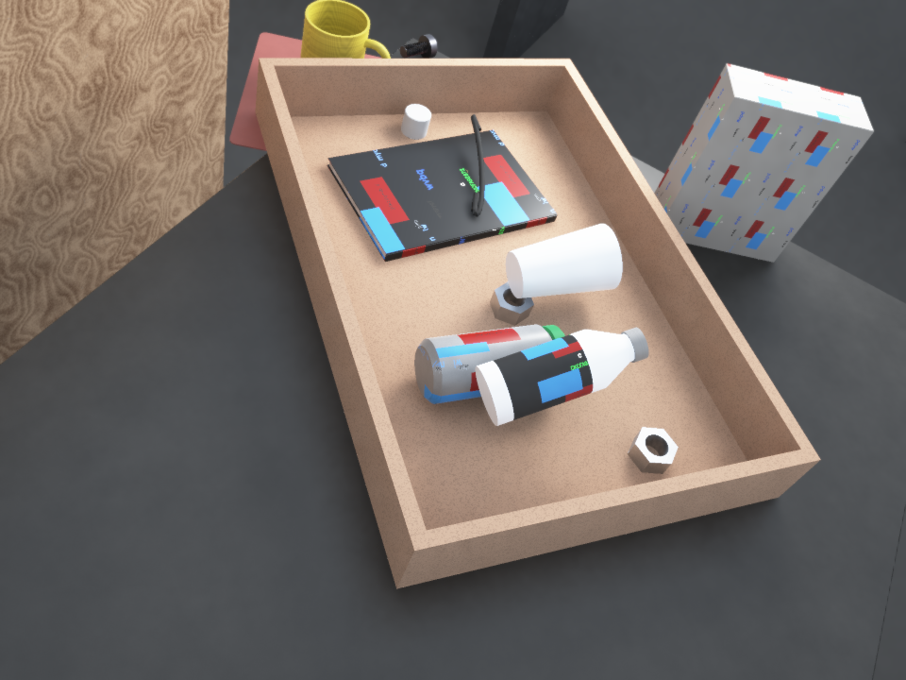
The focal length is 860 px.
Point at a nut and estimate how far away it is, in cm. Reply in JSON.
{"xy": [508, 310], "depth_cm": 88.8}
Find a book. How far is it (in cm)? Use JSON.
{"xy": [438, 194], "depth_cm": 98.4}
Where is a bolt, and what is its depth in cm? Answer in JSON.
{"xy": [421, 47], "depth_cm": 114.4}
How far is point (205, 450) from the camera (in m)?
0.739
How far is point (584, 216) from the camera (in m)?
1.037
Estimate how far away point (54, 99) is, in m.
1.100
